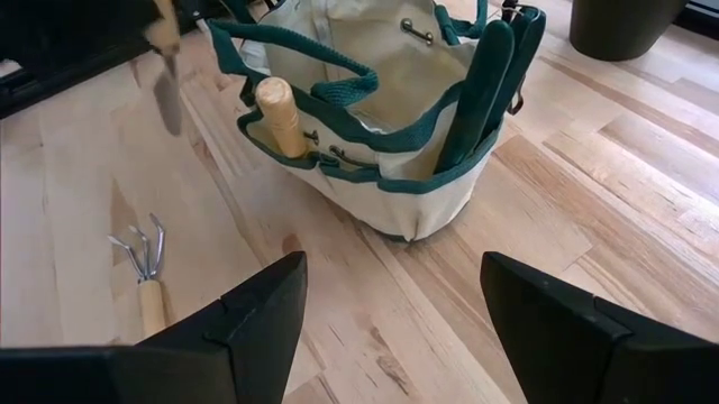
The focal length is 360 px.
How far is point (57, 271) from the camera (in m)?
0.350
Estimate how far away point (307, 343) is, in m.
0.274
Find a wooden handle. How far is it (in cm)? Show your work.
Pixel: (273, 95)
Edges: (268, 122), (298, 113)
Size in the image = √((298 − 268)² + (122 − 113)²) = 31 px
True size ≈ 1.7 cm
Depth = focal length × true size / size in the image = 360 × 1.7 / 31 = 19.7 cm
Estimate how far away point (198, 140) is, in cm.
42.0
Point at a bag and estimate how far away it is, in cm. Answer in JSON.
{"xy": [371, 56], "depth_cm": 28.6}
